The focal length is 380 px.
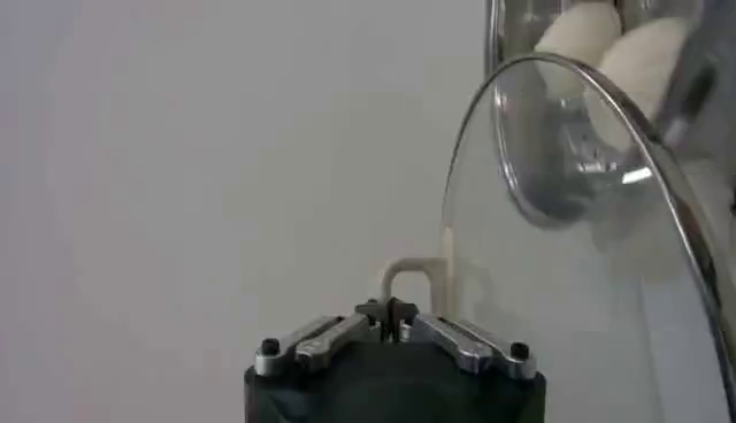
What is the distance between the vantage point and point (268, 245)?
0.52 meters

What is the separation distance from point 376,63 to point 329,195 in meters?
0.21

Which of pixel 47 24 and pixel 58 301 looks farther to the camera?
pixel 47 24

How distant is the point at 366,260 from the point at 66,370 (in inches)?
16.78

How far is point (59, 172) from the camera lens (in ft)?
1.80

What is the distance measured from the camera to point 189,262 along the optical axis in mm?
524

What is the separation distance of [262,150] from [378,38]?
9.47 inches

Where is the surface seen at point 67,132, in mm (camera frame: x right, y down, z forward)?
(-443, -118, 558)

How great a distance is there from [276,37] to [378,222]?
0.32m

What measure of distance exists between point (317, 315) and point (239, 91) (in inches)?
13.60

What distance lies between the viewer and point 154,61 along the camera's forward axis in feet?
1.88

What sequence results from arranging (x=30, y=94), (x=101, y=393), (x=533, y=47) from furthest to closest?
(x=30, y=94), (x=101, y=393), (x=533, y=47)

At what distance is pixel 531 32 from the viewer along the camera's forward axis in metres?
0.35

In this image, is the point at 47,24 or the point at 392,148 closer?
the point at 392,148

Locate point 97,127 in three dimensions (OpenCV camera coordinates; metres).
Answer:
(-0.399, -0.127, 0.559)

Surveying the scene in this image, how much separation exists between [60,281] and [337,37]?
52.6cm

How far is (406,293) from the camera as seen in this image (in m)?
0.50

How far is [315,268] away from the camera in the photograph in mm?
515

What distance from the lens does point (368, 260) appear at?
0.51 meters

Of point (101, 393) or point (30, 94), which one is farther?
point (30, 94)

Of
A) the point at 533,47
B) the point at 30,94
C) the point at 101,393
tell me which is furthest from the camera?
the point at 30,94

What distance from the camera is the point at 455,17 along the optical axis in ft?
1.85

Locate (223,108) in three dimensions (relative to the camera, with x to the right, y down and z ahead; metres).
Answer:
(-0.210, -0.153, 0.559)
